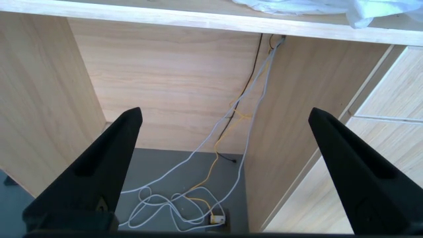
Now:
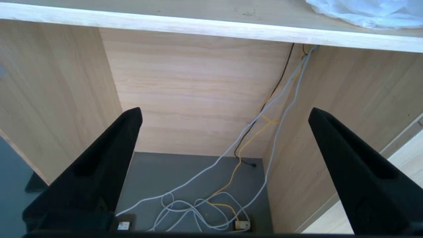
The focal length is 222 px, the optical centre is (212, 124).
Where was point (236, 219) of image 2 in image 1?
[211, 214]
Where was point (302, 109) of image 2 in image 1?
[270, 103]
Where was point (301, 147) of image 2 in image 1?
[269, 142]
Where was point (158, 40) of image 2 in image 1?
[128, 35]
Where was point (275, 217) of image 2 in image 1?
[250, 212]
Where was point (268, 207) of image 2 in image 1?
[244, 203]
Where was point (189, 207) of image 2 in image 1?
[165, 201]
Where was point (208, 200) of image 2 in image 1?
[185, 195]
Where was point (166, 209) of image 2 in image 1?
[143, 203]
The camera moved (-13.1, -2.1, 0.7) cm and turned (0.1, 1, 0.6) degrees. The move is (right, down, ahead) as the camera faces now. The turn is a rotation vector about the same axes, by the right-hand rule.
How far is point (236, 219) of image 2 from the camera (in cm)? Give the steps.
In image 1: (211, 214)
Lens distortion: small
With the camera's turn undone = (211, 214) rotated by (-0.1, -1, -0.6) degrees = (208, 214)
Shift in x = 208 - 236 = -28 px
Pixels from centre = 208 - 212 = -4 px
Depth = (focal length * move right - pixels from centre * move ahead) / shift = (222 * (-13.1) - (-4) * 0.7) / (-28) = (-2908.2 - (-2.8)) / (-28) = -2905.4 / (-28) = 103.8 cm
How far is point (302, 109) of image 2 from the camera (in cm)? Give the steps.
In image 1: (270, 103)
Lens distortion: small
With the camera's turn undone = (270, 103) rotated by (-0.1, -1, -0.6) degrees = (266, 103)
Shift in x = 266 - 302 = -36 px
Pixels from centre = 266 - 212 = 54 px
Depth = (focal length * move right - pixels from centre * move ahead) / shift = (222 * (-13.1) - 54 * 0.7) / (-36) = (-2908.2 - 37.8) / (-36) = -2946 / (-36) = 81.8 cm
